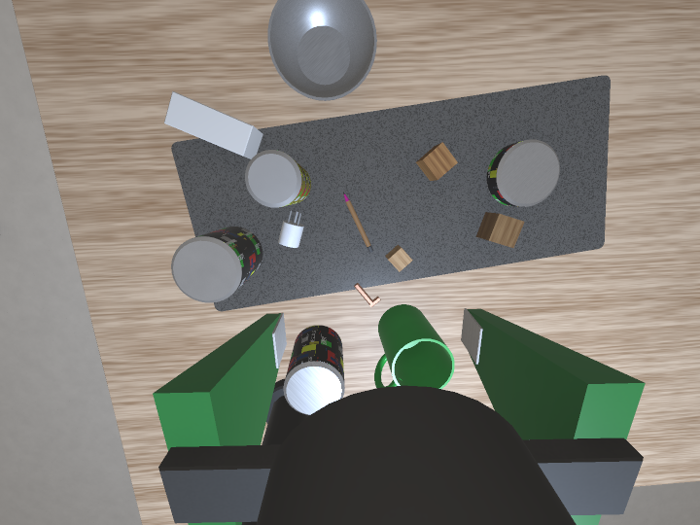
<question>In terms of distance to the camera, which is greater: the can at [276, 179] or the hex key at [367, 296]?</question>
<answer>The hex key.</answer>
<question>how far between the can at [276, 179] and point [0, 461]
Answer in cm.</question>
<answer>~227.4 centimetres.</answer>
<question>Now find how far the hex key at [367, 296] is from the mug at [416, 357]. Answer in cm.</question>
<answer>~11.6 centimetres.</answer>
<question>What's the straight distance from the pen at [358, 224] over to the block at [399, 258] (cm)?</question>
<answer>~7.4 centimetres.</answer>
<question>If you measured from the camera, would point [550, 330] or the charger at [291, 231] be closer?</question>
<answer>The charger at [291, 231].</answer>
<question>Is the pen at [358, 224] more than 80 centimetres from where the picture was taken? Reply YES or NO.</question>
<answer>NO.</answer>
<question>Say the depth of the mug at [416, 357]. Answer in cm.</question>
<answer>~44.4 centimetres.</answer>
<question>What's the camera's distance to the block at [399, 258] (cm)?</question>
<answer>~41.7 centimetres.</answer>
